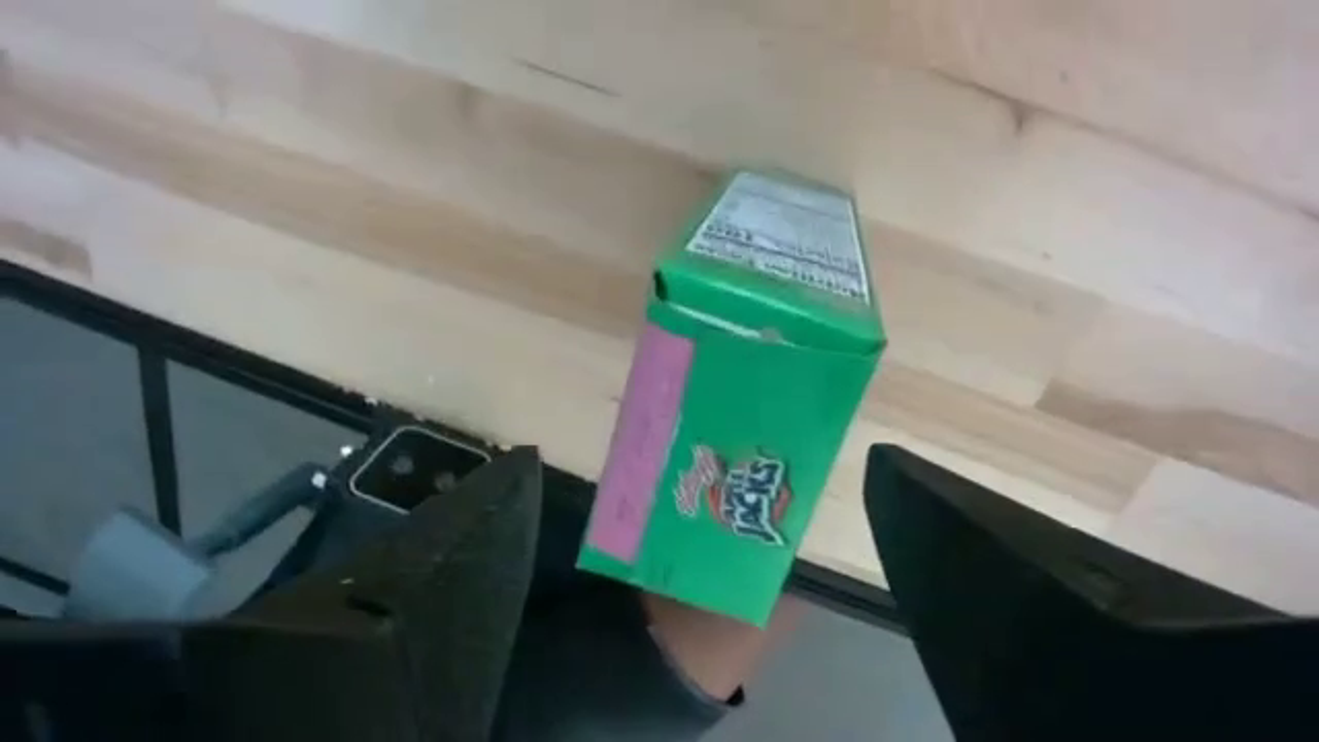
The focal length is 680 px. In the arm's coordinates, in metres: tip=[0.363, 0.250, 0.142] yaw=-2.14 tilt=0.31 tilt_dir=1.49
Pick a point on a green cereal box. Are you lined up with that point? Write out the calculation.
Green cereal box: at (753, 413)
Going straight down, the gripper lands at: (740, 417)
Offset right in the image ≈ 0.002 m
Offset up in the image ≈ 0.000 m
Image right, in the arm's axes = (cos(yaw), sin(yaw)) = (cos(-2.14), sin(-2.14)) = (-0.539, -0.842)
Image up, in the arm's axes = (-sin(yaw), cos(yaw)) = (0.842, -0.539)
Move = offset right × image right + offset up × image up = 0.002 × (-0.539, -0.842) + 0.000 × (0.842, -0.539) = (-0.001, -0.002) m
New position = tip + move = (0.363, 0.250) + (-0.001, -0.002) = (0.362, 0.248) m
Length of the move = √((-0.001)² + (-0.002)²) = 0.002 m
Lined up (within 0.02 m)? 0.002 < 0.02, so yes
